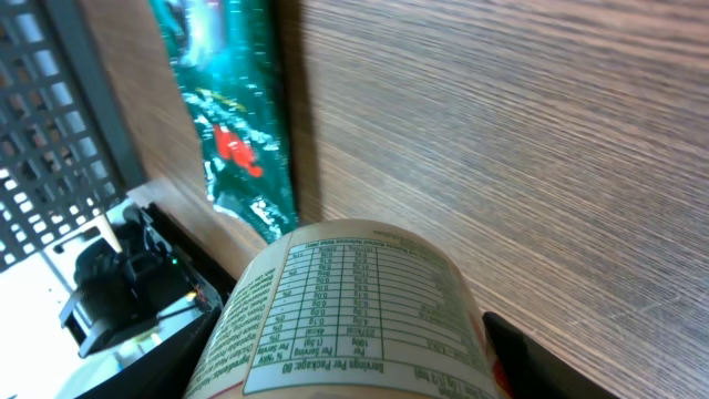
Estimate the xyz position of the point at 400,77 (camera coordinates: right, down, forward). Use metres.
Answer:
(0.022, -0.055, 0.163)

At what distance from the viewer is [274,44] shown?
0.636 feet

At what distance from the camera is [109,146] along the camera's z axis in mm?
490

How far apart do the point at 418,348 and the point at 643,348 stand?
5.50 inches

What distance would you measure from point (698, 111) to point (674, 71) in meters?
0.014

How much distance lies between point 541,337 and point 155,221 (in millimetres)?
558

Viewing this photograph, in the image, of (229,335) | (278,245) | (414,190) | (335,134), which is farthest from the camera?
(335,134)

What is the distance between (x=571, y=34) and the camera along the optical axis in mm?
114

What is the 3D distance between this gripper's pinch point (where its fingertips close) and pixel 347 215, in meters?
0.145

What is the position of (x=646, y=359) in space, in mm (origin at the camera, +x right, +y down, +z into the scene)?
(121, 66, 146)

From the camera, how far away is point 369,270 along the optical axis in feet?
0.251

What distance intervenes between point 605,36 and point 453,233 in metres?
0.105

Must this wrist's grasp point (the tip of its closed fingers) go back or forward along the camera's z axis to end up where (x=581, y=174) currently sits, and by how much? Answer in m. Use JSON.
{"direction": "forward", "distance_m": 0.036}

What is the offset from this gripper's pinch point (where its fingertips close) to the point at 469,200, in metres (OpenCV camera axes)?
(0.056, -0.034, 0.074)

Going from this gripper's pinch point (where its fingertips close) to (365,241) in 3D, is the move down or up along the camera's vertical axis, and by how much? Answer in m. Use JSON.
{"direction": "up", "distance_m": 0.025}

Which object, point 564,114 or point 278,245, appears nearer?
point 278,245

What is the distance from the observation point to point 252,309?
7.4 cm

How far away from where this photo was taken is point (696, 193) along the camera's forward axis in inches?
4.38

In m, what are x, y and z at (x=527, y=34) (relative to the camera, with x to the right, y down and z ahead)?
(0.061, -0.056, 0.122)

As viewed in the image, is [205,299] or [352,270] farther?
[205,299]

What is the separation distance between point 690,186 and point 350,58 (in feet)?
0.465

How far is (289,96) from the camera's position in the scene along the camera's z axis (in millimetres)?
222

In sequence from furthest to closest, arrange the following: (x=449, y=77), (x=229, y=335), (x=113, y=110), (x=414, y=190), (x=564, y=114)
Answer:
(x=113, y=110), (x=414, y=190), (x=449, y=77), (x=564, y=114), (x=229, y=335)

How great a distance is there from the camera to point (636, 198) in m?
0.122

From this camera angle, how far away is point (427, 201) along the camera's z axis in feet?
0.613

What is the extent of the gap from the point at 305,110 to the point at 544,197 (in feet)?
0.458
